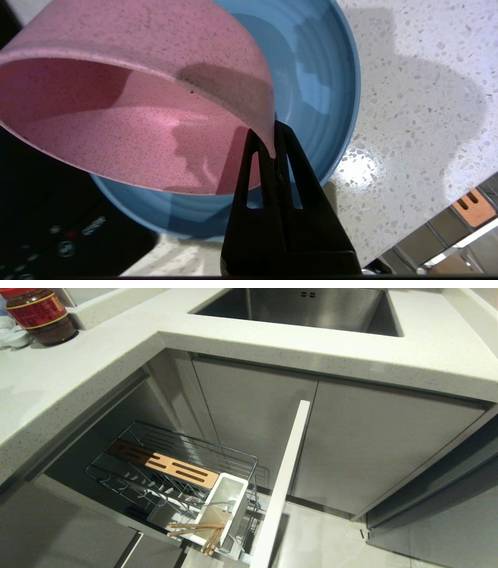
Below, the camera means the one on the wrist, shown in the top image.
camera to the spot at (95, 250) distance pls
214 mm.
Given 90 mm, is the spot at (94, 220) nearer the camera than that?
No.
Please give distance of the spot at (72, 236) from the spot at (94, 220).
27 mm.
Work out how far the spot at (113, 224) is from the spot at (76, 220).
35 mm.
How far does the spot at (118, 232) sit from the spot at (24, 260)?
100 mm.
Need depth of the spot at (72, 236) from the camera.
218 mm.
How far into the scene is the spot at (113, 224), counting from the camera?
210 mm.
